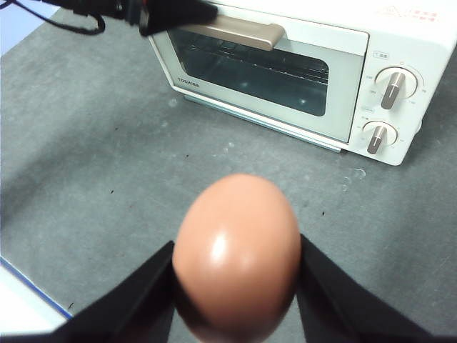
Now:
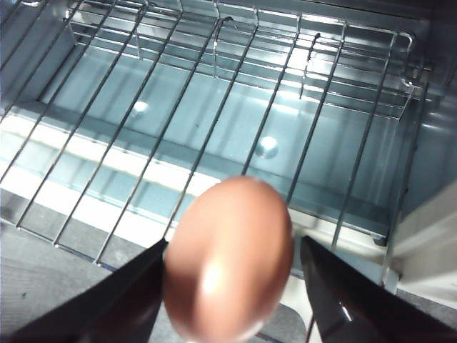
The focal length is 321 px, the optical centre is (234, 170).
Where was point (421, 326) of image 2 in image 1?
on the gripper
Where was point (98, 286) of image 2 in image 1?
on the gripper
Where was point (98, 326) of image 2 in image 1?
on the gripper
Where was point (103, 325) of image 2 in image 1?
on the gripper
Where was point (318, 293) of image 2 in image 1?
on the gripper
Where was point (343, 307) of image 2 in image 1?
on the gripper
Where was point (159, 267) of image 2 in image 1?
on the gripper
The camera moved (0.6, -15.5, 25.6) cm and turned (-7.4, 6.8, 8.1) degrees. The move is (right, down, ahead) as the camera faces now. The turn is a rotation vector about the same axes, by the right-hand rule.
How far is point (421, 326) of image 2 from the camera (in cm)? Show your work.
Match in image 1: it moves with the camera, so can't triangulate
Estimated depth: about 6.8 cm
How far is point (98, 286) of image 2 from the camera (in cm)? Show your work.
Match in image 1: it moves with the camera, so can't triangulate
Estimated depth: about 8.5 cm
